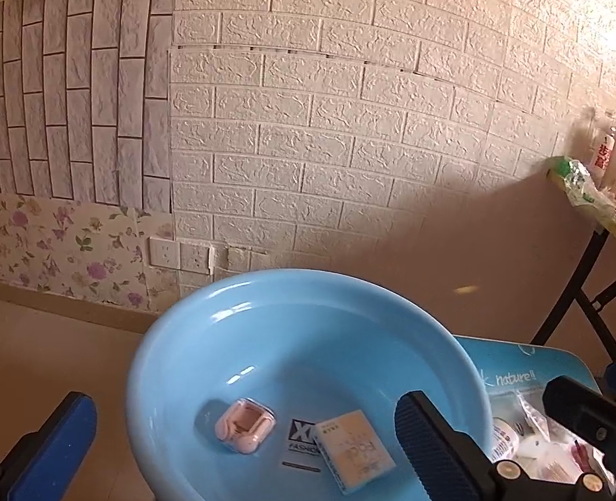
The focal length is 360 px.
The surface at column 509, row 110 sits 660 millimeters from the camera.
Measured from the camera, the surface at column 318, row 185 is 776 millimeters away.
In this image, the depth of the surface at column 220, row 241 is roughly 854 millimeters.
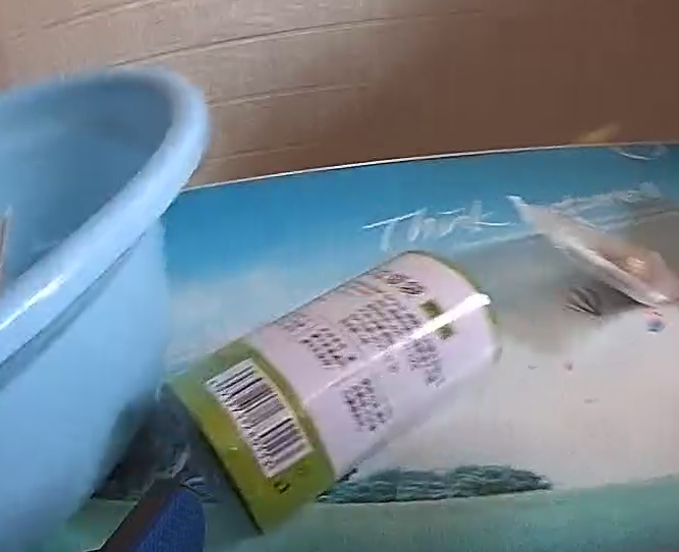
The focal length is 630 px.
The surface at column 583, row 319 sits 225 millimeters from the camera.
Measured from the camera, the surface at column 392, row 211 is 311 millimeters away.
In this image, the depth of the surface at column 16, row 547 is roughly 145 millimeters.
